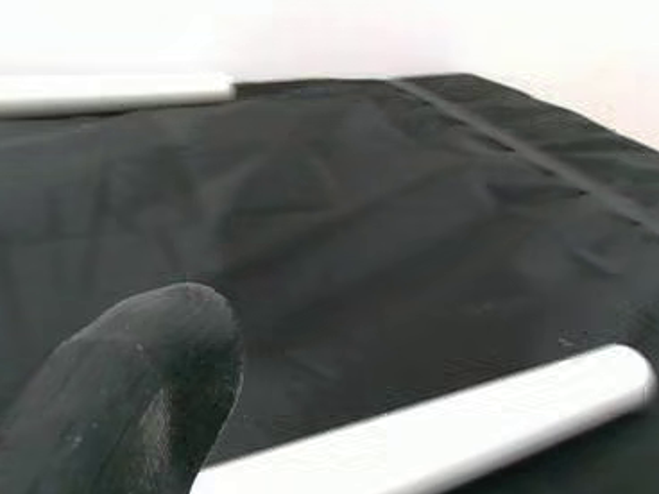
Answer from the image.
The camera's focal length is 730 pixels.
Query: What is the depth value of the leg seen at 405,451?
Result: Approximately 9.5 in.
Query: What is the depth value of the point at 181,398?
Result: Approximately 3.1 in.
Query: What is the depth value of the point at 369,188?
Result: Approximately 19.7 in.
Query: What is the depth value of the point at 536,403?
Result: Approximately 10.3 in.
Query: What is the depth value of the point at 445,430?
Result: Approximately 9.8 in.
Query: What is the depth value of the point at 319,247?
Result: Approximately 16.5 in.
